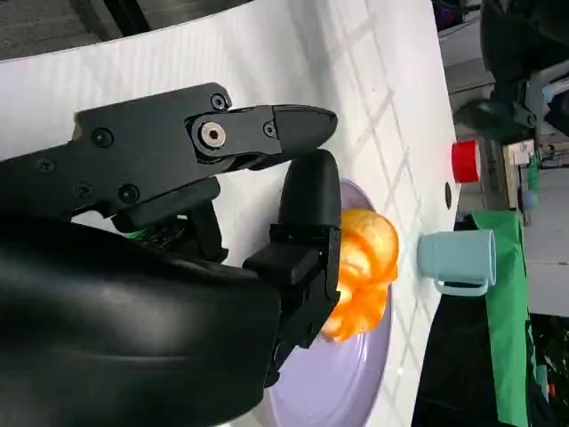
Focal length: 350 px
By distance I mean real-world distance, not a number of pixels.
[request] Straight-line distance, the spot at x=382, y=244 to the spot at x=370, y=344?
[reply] About 133 millimetres.
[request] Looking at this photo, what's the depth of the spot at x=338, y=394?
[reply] About 302 millimetres.
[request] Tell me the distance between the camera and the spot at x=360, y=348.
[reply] About 343 millimetres.
